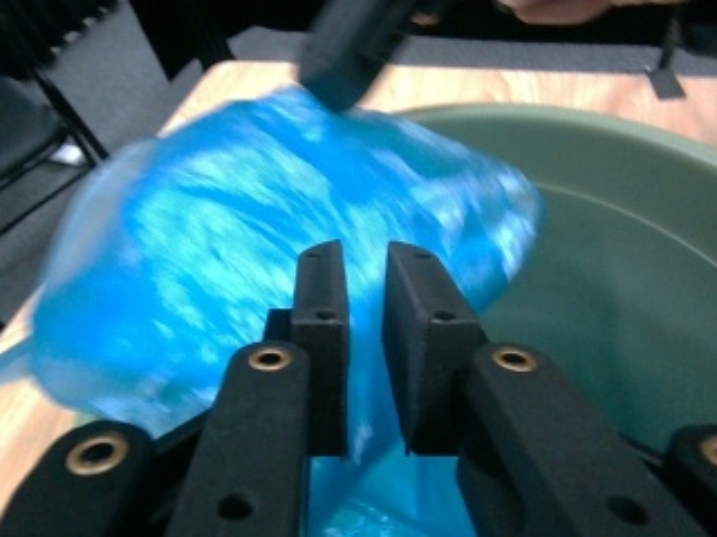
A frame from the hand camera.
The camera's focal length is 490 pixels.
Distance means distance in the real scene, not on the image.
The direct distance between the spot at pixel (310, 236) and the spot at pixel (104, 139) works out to 178.0 cm.
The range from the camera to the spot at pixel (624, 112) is 45.8 cm.
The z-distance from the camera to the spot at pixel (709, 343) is 18.2 cm.
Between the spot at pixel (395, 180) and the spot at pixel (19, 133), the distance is 106.2 cm.
